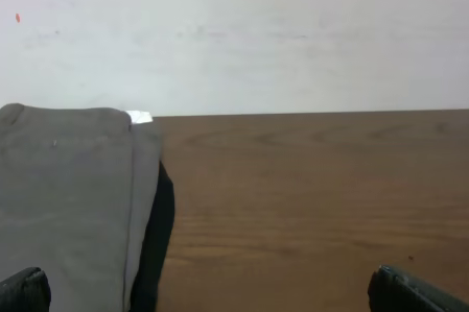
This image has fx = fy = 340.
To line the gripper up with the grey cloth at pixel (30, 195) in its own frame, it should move 0.185 meters left and 0.109 meters down.
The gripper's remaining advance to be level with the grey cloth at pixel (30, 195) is 0.226 meters.
